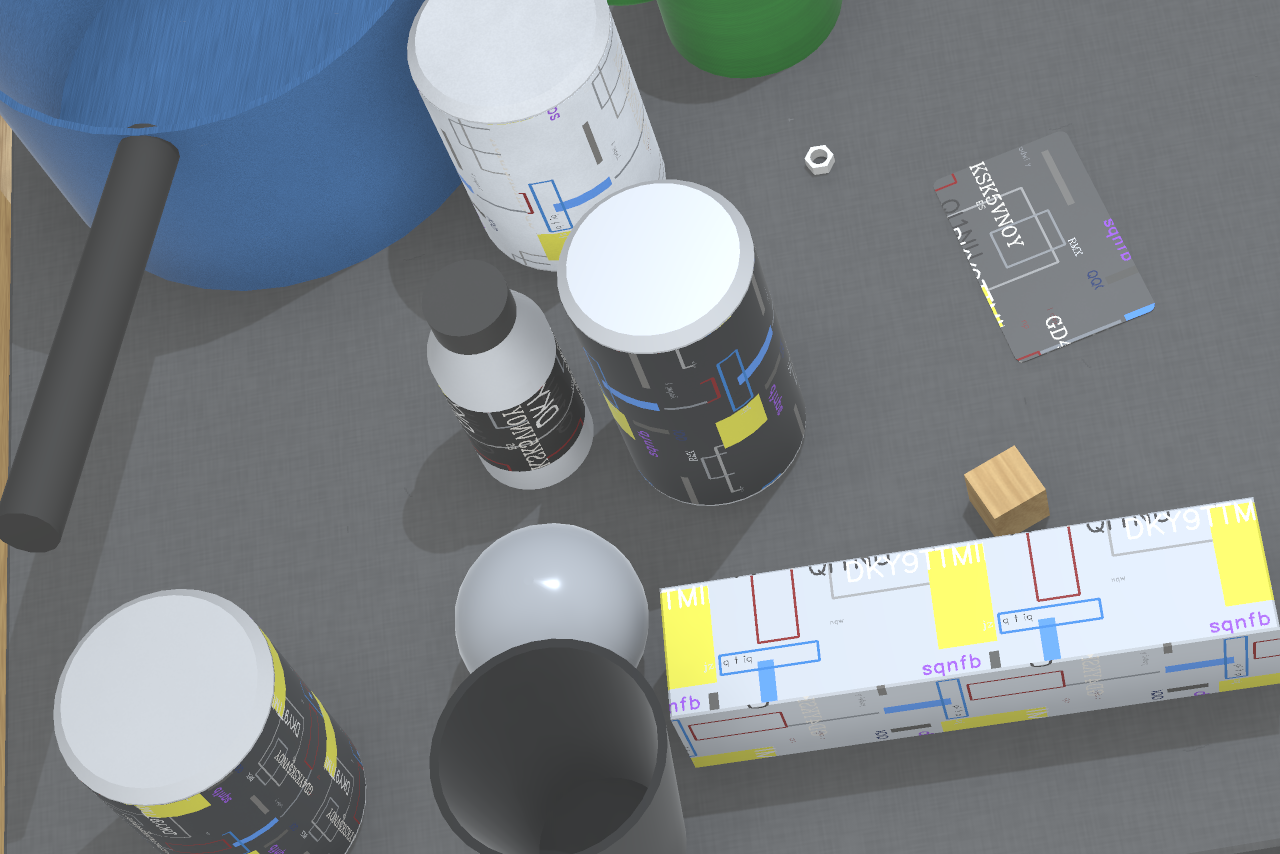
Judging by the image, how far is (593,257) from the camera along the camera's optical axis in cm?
89.4

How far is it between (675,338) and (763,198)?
176 mm

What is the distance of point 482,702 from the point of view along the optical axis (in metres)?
0.87

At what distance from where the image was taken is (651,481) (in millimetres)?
979

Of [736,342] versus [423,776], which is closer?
[736,342]

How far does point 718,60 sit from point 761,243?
0.264 feet

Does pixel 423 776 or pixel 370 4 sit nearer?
pixel 423 776

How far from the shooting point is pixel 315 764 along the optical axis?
35.45 inches

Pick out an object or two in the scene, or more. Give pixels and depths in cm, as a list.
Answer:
- bottle [505,377]: 93.2 cm
- card [1043,247]: 100.1 cm

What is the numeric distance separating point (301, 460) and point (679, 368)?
199 millimetres

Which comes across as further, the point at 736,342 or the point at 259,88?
the point at 259,88

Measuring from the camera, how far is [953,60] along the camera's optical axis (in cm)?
104.8

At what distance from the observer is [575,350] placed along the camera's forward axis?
1.02 metres

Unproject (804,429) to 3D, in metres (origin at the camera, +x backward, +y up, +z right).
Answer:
(-0.981, -0.001, 0.059)

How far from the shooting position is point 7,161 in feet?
7.66

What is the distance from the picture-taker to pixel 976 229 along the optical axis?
1.01 metres

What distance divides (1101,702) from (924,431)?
0.408ft

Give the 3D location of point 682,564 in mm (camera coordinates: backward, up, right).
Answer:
(-972, -49, 15)
